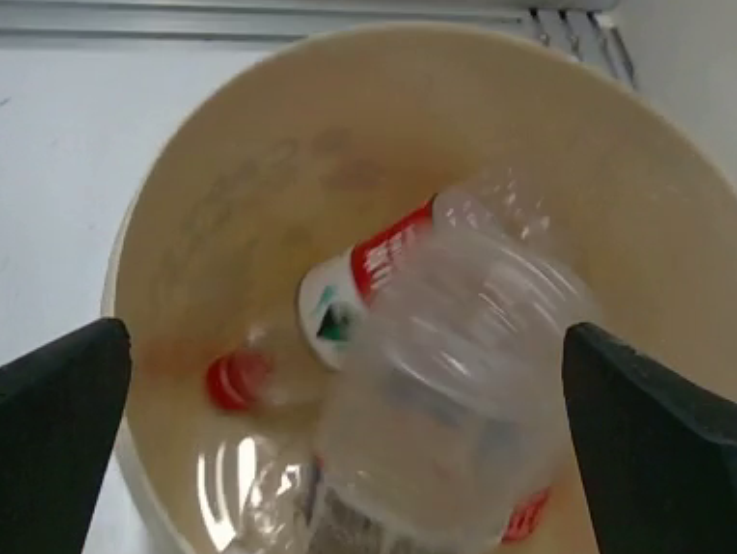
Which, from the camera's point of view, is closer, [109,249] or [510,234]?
[510,234]

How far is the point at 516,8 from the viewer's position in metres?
0.684

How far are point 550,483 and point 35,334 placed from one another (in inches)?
11.95

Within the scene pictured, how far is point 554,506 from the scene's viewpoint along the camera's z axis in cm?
34.8

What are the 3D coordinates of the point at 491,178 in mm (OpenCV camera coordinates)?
(54, -44, 334)

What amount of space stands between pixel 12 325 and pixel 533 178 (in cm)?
31.5

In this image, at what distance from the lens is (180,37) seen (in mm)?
584

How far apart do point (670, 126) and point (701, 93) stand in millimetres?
346

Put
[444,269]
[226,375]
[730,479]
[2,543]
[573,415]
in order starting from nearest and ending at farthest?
[730,479] → [2,543] → [573,415] → [444,269] → [226,375]

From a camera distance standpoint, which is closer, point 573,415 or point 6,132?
point 573,415

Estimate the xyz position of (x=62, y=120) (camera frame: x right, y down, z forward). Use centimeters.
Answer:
(-21.0, -10.8, 51.5)

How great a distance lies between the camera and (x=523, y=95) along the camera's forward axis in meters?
0.305

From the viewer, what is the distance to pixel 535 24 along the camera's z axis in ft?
2.203

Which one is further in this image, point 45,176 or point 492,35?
point 45,176

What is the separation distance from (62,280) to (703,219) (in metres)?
0.364

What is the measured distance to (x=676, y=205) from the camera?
0.298 metres

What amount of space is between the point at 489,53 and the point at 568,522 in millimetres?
205

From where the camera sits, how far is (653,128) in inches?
11.38

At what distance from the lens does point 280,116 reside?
28.8 cm

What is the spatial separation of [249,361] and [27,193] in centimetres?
21.3

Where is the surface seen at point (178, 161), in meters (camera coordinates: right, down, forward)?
(-0.064, -0.039, 0.254)

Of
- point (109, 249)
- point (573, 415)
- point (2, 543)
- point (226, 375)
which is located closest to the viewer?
point (2, 543)

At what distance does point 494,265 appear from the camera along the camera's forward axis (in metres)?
0.324
